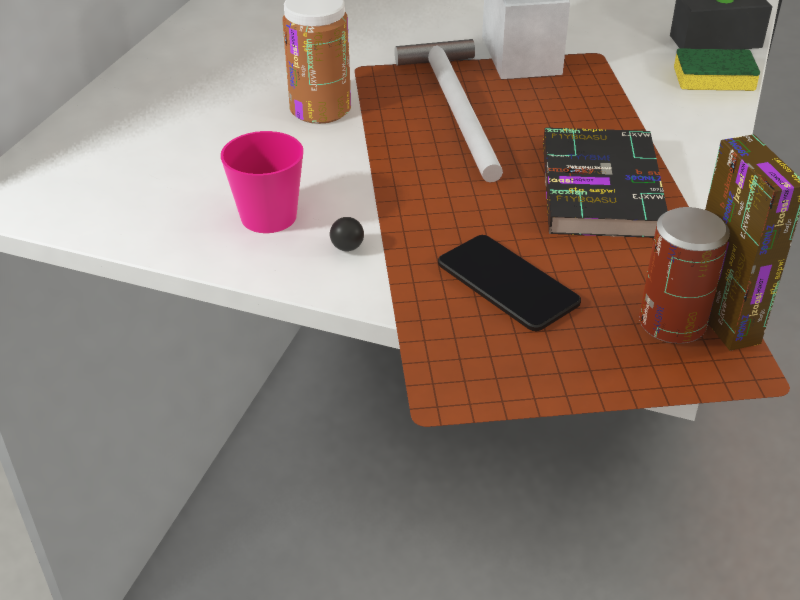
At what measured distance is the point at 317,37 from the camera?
4.117ft

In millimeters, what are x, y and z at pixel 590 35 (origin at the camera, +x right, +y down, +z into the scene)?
(280, -388, 1527)

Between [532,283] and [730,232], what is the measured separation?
0.207m

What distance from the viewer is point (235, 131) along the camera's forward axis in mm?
1325

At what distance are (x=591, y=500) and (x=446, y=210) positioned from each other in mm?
1020

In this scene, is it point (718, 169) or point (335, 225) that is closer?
point (718, 169)

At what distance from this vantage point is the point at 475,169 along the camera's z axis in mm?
1254

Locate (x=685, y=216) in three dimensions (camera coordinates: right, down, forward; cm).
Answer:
(26.6, -7.8, 97.0)

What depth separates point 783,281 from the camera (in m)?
2.534

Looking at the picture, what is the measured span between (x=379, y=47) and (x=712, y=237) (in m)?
0.709

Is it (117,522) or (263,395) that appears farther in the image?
(263,395)

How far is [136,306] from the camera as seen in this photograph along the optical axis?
167.7 centimetres

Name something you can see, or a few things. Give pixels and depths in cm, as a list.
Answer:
- book (602, 182): 118.9 cm
- can (683, 274): 95.7 cm

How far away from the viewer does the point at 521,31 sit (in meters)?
1.380

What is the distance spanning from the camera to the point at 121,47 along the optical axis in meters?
1.477

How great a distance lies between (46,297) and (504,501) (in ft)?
3.243

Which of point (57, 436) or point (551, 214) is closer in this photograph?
point (551, 214)

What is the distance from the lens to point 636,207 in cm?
115.1
